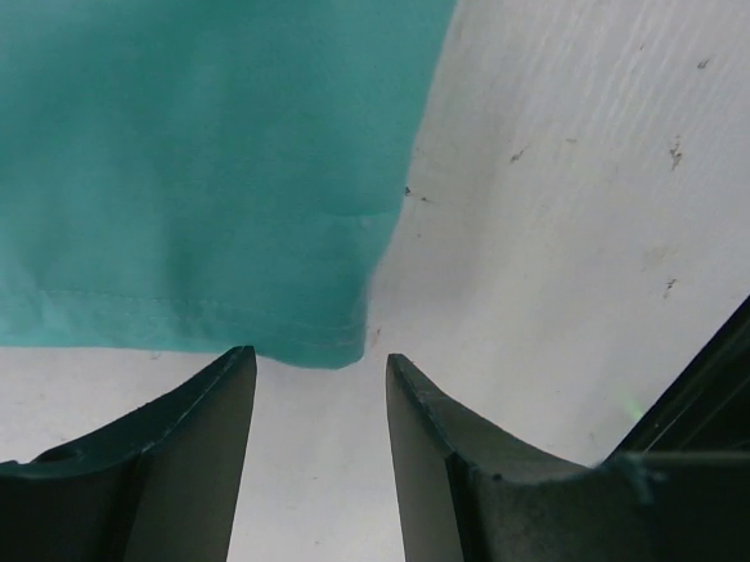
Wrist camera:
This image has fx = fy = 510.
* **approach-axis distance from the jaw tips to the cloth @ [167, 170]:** 0.025 m
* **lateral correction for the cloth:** left
